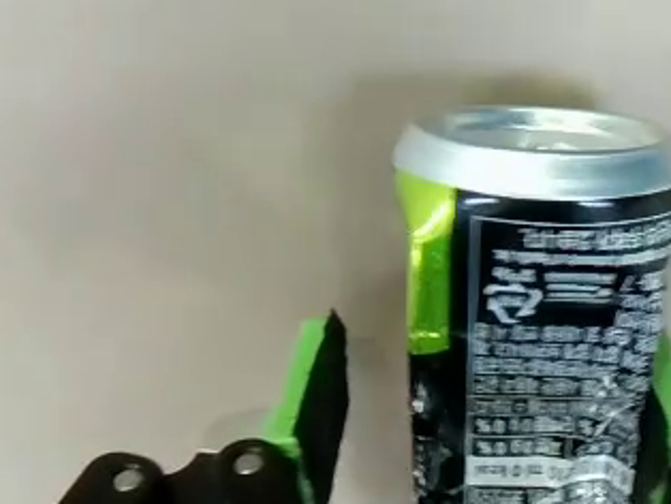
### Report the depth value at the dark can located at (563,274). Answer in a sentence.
The dark can located at (563,274) sits 111 millimetres from the camera.

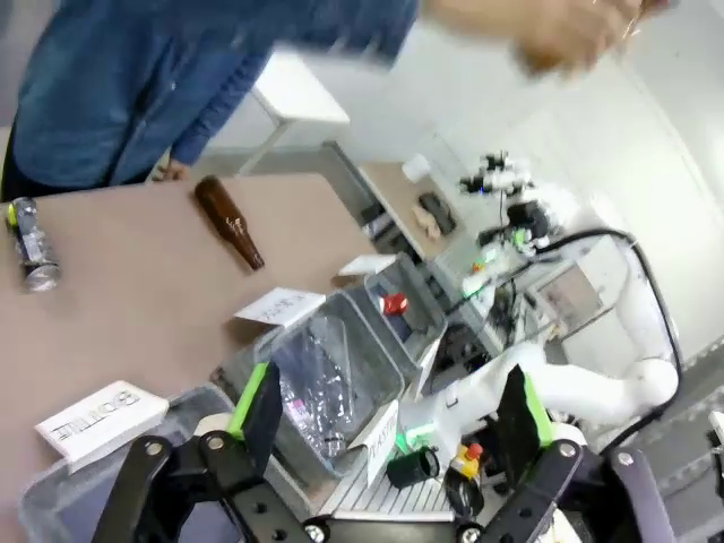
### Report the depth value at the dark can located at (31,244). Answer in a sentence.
The dark can located at (31,244) sits 384 millimetres from the camera.

